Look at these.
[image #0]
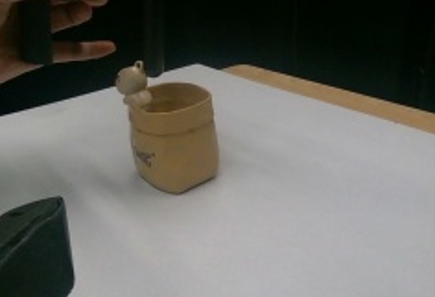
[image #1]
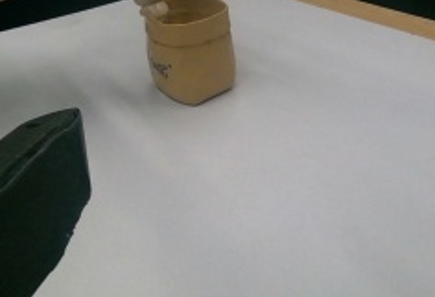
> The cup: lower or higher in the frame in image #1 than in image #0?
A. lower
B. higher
B. higher
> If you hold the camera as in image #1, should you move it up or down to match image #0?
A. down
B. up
B. up
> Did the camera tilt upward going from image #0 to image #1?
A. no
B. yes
A. no
